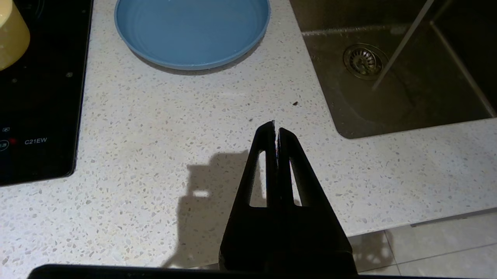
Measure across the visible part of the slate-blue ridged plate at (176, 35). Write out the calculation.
Real size ≈ 17.4 cm
Edges: (119, 35), (264, 35)
Size in the image = 264 − 119 = 145 px
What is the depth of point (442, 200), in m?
0.27
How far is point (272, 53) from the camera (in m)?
0.34
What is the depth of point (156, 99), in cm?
29.8
